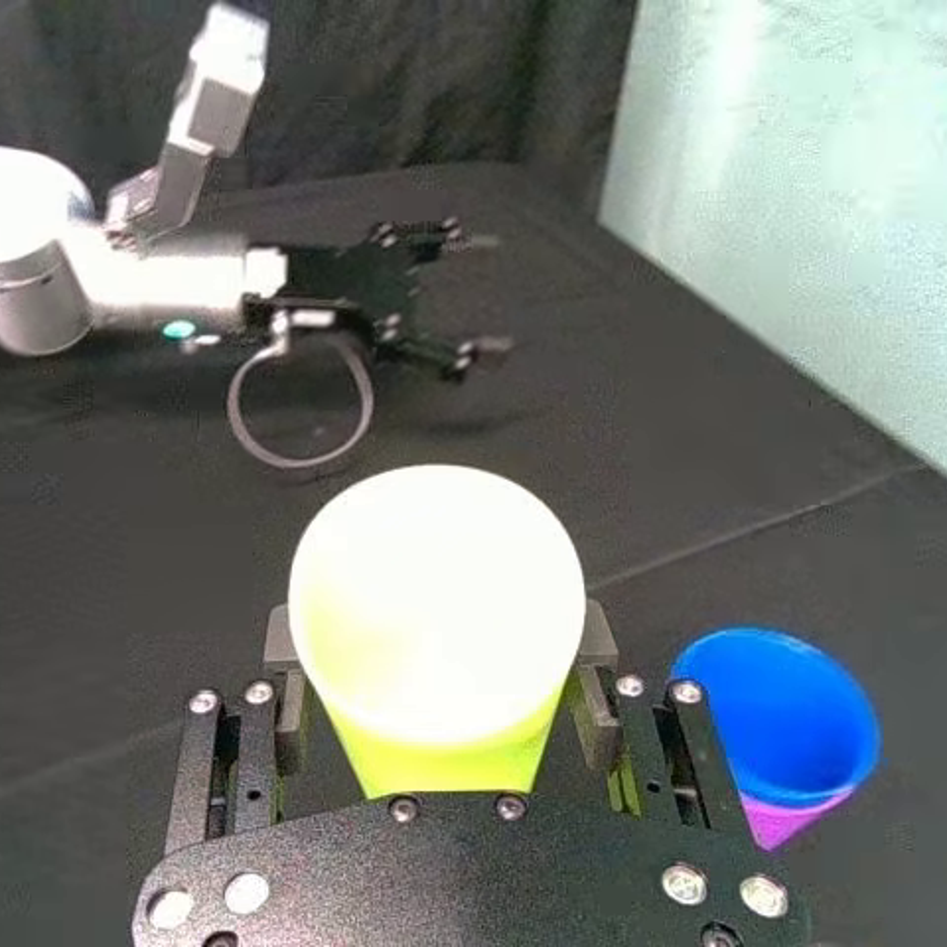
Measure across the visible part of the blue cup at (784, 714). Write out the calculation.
Real span ~ 7.1 cm
Endpoints: (739, 628), (833, 808)
Span in the image = sqrt((833 - 739)**2 + (808 - 628)**2) = 203 px
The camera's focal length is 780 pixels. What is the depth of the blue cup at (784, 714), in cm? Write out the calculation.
Depth = focal length * real span / span in the image = 780 * 7.1 / 203 = 27.3 cm
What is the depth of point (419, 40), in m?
0.78
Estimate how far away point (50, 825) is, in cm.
32.1
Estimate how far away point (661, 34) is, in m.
1.00
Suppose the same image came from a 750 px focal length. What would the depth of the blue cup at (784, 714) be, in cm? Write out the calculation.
Depth = focal length * real span / span in the image = 750 * 7.1 / 203 = 26.2 cm
